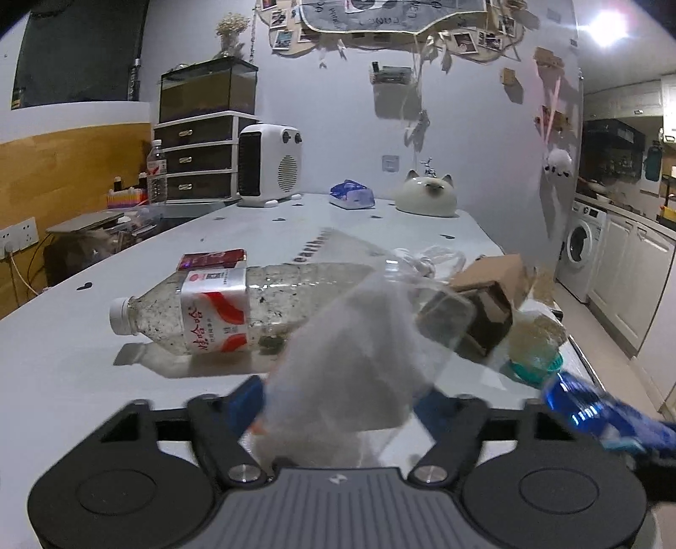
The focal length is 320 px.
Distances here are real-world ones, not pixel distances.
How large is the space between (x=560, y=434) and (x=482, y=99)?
3.540 feet

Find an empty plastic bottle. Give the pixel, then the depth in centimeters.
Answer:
(237,304), 21.7 centimeters

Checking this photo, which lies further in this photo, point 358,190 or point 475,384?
point 358,190

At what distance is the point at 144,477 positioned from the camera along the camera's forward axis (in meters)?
0.052

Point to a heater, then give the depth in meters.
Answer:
(268, 165), 0.763 meters

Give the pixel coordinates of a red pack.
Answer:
(211,258)

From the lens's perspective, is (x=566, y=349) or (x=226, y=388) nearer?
(x=226, y=388)

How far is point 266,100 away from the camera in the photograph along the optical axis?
927 millimetres

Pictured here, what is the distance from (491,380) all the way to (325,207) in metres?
0.693

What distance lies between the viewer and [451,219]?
794mm

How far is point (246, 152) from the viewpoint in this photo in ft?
2.398

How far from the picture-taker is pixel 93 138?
30.13 inches

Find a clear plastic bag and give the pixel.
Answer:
(351, 359)

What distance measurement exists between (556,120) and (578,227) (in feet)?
6.717

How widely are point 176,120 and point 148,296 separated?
94.3 centimetres

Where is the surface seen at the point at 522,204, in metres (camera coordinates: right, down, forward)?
(0.625, -0.351, 0.894)

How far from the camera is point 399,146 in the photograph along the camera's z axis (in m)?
0.920

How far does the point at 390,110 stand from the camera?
0.865 m

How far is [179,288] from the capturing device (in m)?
0.213

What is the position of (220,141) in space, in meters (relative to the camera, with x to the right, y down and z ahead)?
(-0.351, -0.503, 0.810)

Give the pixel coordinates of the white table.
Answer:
(64, 359)

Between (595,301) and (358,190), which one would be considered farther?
(595,301)
